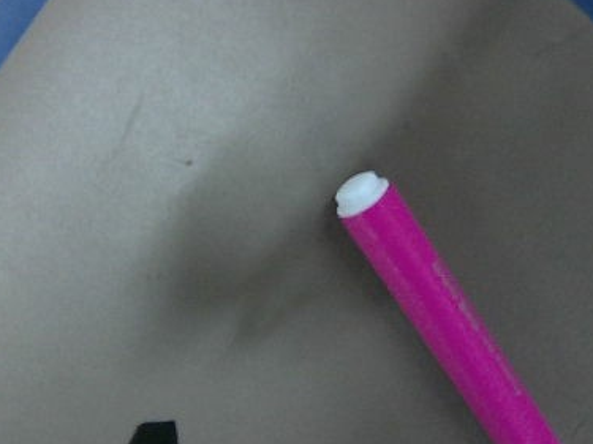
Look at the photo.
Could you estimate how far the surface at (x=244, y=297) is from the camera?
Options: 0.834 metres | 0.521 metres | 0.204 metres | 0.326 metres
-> 0.204 metres
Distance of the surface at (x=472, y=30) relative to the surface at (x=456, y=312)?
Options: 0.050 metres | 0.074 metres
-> 0.074 metres
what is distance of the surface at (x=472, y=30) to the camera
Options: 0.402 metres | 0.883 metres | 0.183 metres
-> 0.183 metres
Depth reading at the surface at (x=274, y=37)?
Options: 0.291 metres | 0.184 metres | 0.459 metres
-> 0.184 metres
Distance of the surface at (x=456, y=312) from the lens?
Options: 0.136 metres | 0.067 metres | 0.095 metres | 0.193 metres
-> 0.193 metres
